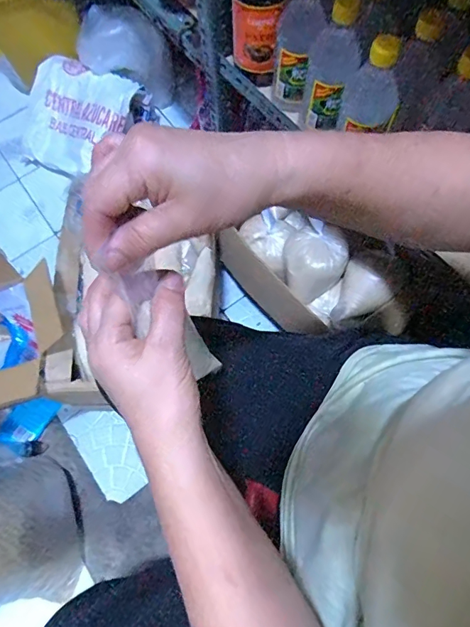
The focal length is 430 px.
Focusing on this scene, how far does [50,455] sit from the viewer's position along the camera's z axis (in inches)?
33.04

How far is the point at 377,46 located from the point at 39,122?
2.969 feet

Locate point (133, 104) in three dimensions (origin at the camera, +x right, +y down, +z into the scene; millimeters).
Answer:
(-232, -478, 982)

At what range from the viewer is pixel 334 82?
1.746ft

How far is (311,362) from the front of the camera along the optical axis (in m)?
0.549

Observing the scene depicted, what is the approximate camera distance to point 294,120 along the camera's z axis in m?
0.613

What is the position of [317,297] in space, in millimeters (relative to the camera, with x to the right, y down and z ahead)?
(152, -29, 785)

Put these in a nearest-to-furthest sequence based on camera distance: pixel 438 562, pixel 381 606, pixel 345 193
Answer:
pixel 438 562 < pixel 381 606 < pixel 345 193

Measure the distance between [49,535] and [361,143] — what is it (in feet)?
2.426

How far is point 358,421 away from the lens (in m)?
0.381

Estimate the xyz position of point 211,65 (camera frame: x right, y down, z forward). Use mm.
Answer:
(-37, -398, 689)

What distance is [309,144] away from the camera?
0.255 meters

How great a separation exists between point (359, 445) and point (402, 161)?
0.729ft

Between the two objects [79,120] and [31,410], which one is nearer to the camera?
[31,410]

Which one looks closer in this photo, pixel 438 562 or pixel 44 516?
pixel 438 562

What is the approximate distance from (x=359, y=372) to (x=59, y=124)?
3.135 ft

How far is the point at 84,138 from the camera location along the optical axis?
1002 millimetres

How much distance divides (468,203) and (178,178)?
0.202m

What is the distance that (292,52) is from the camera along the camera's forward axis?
53.9 cm

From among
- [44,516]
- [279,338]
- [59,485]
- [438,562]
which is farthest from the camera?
[59,485]

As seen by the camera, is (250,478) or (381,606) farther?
(250,478)

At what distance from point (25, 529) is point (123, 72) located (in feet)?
3.139

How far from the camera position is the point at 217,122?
0.797 metres
